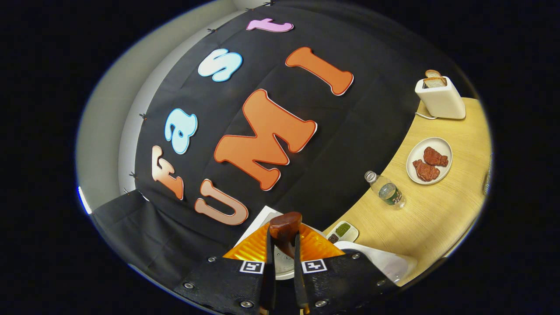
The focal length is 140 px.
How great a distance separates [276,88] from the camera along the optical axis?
47.7 centimetres

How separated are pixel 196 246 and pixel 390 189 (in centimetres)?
104.3

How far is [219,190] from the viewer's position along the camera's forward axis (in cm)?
61.0

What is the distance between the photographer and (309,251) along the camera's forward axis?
83 mm

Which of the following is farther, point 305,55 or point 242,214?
point 242,214

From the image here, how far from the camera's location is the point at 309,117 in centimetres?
50.4

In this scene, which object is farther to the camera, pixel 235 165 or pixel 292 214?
pixel 235 165

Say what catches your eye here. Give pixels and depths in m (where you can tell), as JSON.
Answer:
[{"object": "bottle", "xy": [387, 190], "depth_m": 0.302}, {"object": "table", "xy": [437, 218]}]

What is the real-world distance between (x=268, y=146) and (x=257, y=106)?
182 mm

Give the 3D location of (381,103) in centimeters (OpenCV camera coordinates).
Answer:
(44.9, -29.0, 46.3)

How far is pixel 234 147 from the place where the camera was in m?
0.540

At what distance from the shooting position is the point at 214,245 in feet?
2.270

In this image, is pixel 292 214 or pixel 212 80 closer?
pixel 292 214

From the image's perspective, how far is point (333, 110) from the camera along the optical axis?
49.2 centimetres

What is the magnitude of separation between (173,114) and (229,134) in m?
0.378

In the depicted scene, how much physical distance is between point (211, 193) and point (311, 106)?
636 mm

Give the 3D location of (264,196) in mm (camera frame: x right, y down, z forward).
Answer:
(-81, 183, 606)

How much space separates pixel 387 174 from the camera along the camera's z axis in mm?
486
